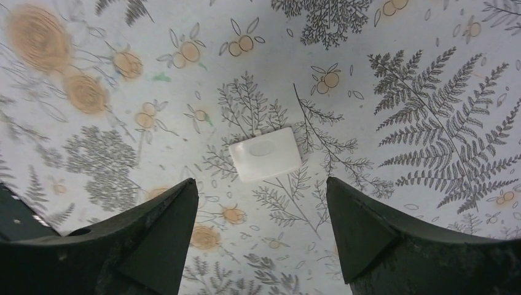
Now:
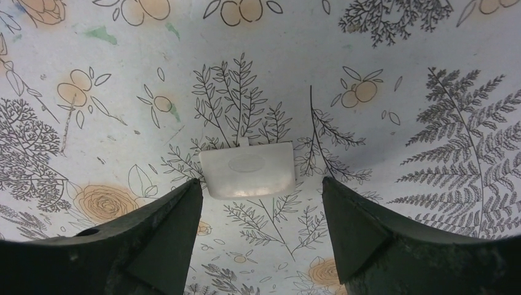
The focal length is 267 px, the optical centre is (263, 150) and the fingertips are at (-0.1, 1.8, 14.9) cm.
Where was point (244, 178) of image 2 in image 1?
[262, 161]
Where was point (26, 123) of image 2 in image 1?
[116, 147]
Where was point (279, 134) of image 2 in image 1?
[281, 122]
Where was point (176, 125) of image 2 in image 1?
[210, 129]
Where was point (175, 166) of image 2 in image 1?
[213, 162]
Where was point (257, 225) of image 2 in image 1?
[281, 206]
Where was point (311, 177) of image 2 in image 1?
[313, 154]
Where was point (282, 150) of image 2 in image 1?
[285, 134]
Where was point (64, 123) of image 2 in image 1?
[139, 141]
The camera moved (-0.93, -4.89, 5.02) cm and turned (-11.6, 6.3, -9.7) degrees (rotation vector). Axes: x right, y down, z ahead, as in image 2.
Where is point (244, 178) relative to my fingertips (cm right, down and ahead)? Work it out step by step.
Match in image 1: (262, 161)
Lens distortion: small
Corrected for the turn = (262, 161) rotated by (11.6, -6.3, 9.7) degrees = (235, 104)
Disparity in y = 104 - 178 = -74 px
Pixels from centre = 104 - 150 = -46 px
Depth = (focal length * move down - pixels from centre * move ahead) / disparity = (267 * (-4.89) - (-46) * 5.02) / (-74) = (-1305.63 - (-230.92)) / (-74) = -1074.71 / (-74) = 14.5 cm
Right of the camera = (x - centre x) * depth / focal length = (244 - 263) * 14.5 / 267 = -1.0 cm
Down from the camera = (y - centre y) * depth / focal length = (178 - 150) * 14.5 / 267 = 1.5 cm
From the fingertips = (right, down, depth) - fingertips = (-1.0, 1.5, 14.5) - (-0.1, 1.8, 14.9) = (-0.9, -0.3, -0.4) cm
Between the fingers? yes
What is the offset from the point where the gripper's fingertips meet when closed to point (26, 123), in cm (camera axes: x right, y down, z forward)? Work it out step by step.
Match in image 1: (116, 147)
Lens distortion: small
Corrected for the turn = (116, 147) rotated by (11.6, -6.3, 9.7) degrees = (77, 60)
Disparity in y = 60 - 123 = -63 px
Pixels from centre = 60 - 150 = -90 px
Depth = (focal length * move down - pixels from centre * move ahead) / disparity = (267 * (-4.89) - (-90) * 5.02) / (-63) = (-1305.63 - (-451.8)) / (-63) = -853.83 / (-63) = 13.6 cm
Right of the camera = (x - centre x) * depth / focal length = (26 - 263) * 13.6 / 267 = -12.1 cm
Down from the camera = (y - centre y) * depth / focal length = (123 - 150) * 13.6 / 267 = -1.4 cm
From the fingertips = (right, down, depth) - fingertips = (-12.1, -1.4, 13.6) - (-0.1, 1.8, 14.9) = (-12.0, -3.2, -1.3) cm
Between the fingers? no
